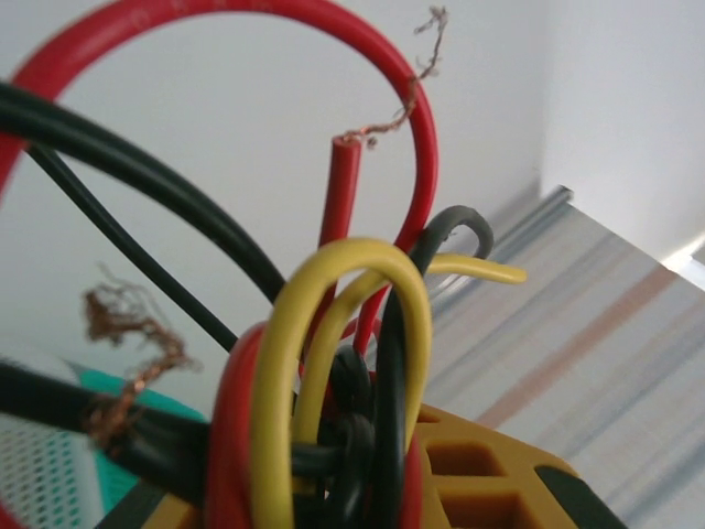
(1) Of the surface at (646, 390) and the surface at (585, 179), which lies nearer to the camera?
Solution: The surface at (646, 390)
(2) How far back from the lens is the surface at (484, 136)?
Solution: Approximately 77.8 cm
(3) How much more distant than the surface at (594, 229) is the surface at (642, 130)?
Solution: Approximately 18.4 cm
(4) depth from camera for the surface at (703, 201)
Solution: Approximately 164.4 cm
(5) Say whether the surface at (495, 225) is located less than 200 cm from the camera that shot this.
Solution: Yes
